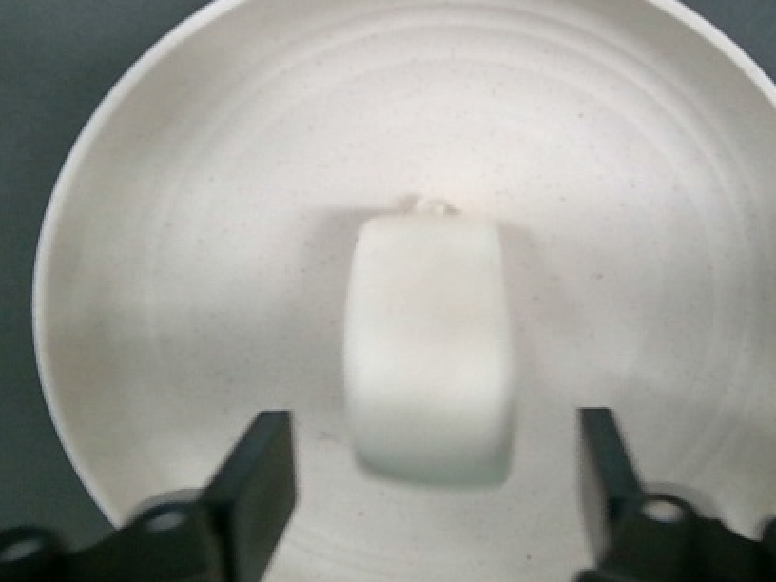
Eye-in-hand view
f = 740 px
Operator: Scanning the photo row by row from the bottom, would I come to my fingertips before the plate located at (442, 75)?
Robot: Yes.
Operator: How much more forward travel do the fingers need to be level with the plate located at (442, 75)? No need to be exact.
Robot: Counting only the direction the gripper points, the plate is ahead of the jaw tips by 22 mm.
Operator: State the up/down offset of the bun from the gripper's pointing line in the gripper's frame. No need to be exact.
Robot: In the eye-in-hand camera, the up/down gap between the gripper's aim and the bun is 29 mm up.
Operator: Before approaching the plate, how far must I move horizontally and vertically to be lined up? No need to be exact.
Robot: The lateral and vertical move bringing the gripper in line with the plate is 0 mm right and 90 mm up.
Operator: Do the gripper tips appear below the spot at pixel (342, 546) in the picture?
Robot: No.
